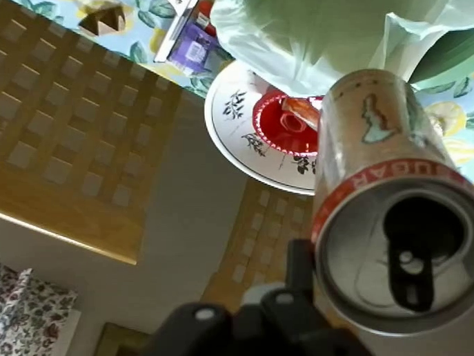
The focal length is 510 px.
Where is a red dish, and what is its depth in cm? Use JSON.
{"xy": [285, 131], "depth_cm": 84.9}
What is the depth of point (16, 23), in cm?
90.5
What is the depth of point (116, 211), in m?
0.924
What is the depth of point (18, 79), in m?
0.884
